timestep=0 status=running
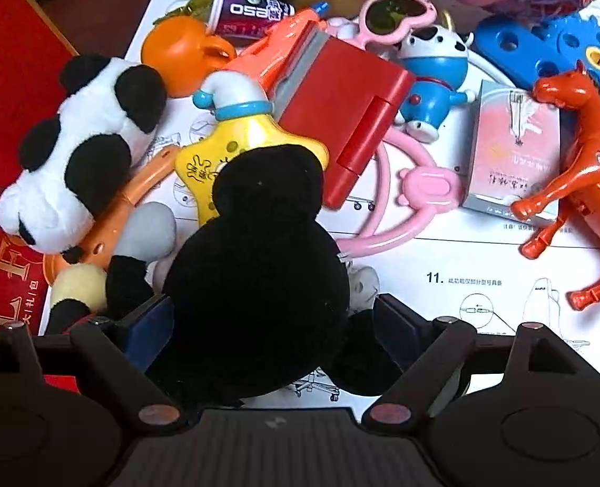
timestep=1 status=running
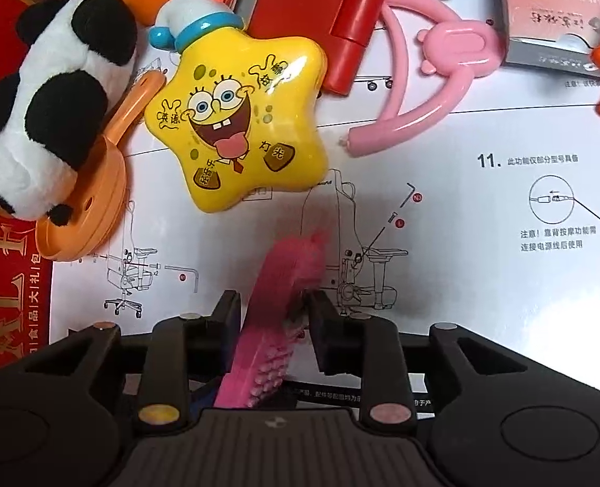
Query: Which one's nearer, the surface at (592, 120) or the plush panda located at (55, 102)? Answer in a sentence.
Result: Looking at the surface at (592, 120) and the plush panda located at (55, 102), what sits nearer the lens is the surface at (592, 120).
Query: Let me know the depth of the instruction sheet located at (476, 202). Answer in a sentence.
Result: The z-distance from the camera to the instruction sheet located at (476, 202) is 158 millimeters.
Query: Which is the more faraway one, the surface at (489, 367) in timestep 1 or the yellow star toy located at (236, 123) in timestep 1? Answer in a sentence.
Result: Between the surface at (489, 367) in timestep 1 and the yellow star toy located at (236, 123) in timestep 1, the more distant from the lens is the yellow star toy located at (236, 123) in timestep 1.
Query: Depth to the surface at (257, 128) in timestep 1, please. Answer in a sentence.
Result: The surface at (257, 128) in timestep 1 is at a depth of 162 millimeters.
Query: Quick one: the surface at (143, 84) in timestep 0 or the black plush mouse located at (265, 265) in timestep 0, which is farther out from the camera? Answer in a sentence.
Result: In terms of distance to the camera, between the black plush mouse located at (265, 265) in timestep 0 and the surface at (143, 84) in timestep 0 the larger belongs to the surface at (143, 84) in timestep 0.
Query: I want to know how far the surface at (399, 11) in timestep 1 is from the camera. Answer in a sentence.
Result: The camera depth at the surface at (399, 11) in timestep 1 is 178 millimeters.
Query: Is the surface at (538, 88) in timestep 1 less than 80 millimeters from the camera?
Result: no
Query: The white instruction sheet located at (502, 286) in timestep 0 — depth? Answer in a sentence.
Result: The depth of the white instruction sheet located at (502, 286) in timestep 0 is 220 millimeters.
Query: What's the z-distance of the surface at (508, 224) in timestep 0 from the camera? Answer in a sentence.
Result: The surface at (508, 224) in timestep 0 has a depth from the camera of 230 millimeters.
